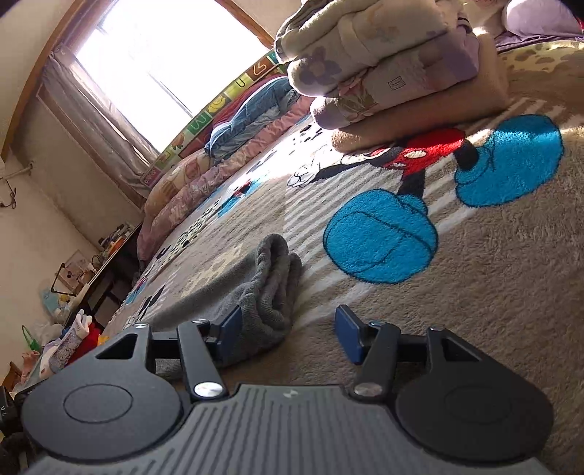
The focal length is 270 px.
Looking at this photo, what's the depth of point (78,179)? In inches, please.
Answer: about 70.0 inches
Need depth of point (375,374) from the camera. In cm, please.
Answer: about 6.3 centimetres
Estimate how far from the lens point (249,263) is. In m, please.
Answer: about 0.238 metres
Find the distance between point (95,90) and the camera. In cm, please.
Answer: about 134.6 centimetres
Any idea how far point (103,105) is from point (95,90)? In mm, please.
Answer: about 168 millimetres
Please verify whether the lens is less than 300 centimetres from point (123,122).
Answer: yes
